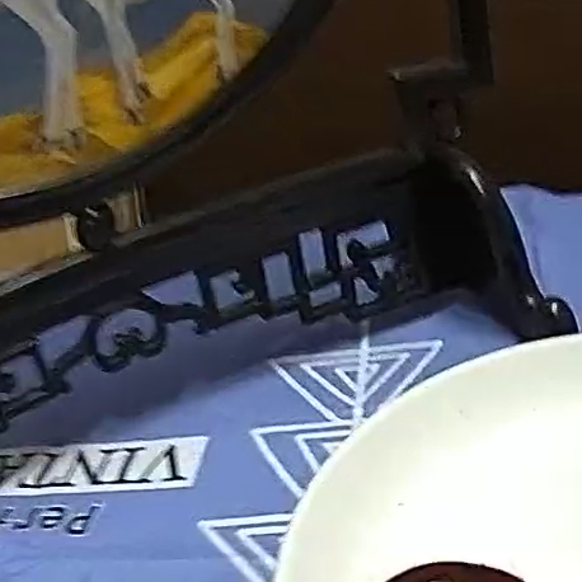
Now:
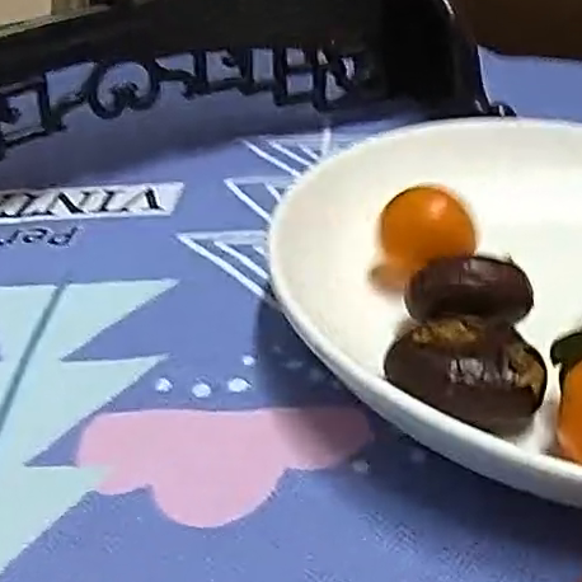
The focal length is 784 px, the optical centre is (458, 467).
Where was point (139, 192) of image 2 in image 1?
[160, 451]
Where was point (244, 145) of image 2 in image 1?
[275, 372]
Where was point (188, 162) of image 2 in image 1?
[215, 399]
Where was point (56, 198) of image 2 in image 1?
[75, 460]
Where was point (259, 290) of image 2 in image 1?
out of view
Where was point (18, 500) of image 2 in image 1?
out of view
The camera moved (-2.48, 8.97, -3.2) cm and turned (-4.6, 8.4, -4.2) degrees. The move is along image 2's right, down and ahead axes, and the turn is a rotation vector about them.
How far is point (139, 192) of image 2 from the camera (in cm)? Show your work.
Same point in image 1: (160, 451)
Lens distortion: too large to triangulate
Estimated depth ≈ 34.4 cm
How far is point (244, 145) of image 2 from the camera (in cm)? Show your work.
Same point in image 1: (275, 372)
Lens distortion: too large to triangulate
Estimated depth ≈ 39.1 cm
